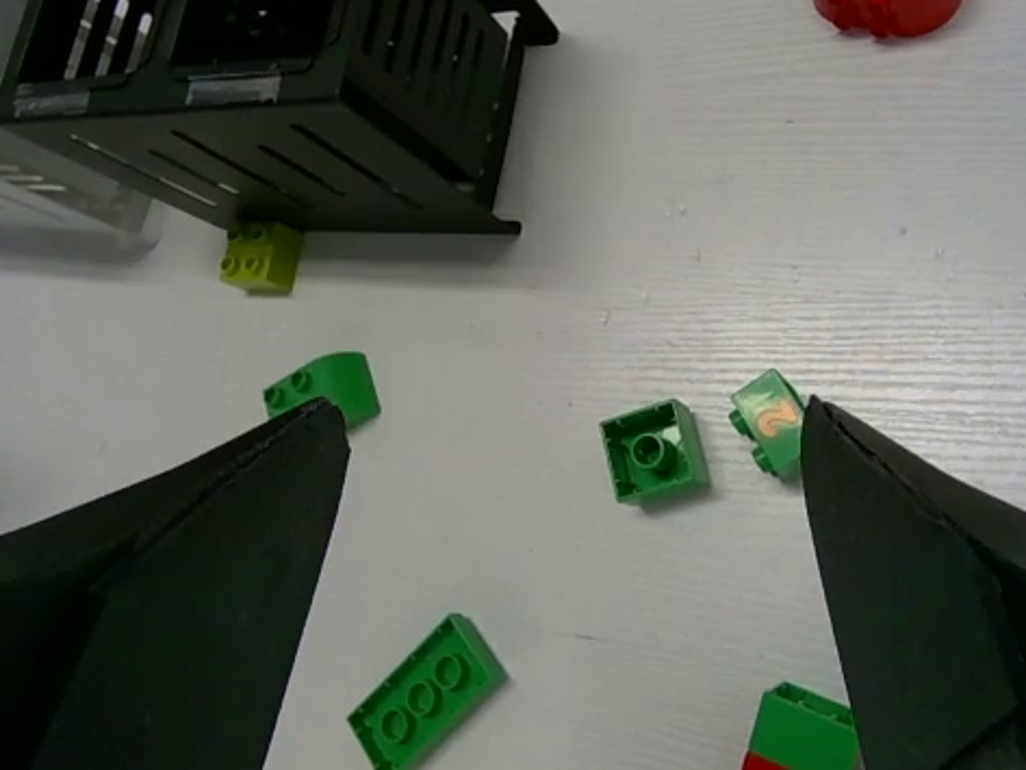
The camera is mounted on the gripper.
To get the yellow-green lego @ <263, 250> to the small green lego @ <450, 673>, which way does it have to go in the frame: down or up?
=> down
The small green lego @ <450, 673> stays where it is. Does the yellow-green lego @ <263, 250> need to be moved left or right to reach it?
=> right
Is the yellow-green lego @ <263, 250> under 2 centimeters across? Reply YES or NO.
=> NO
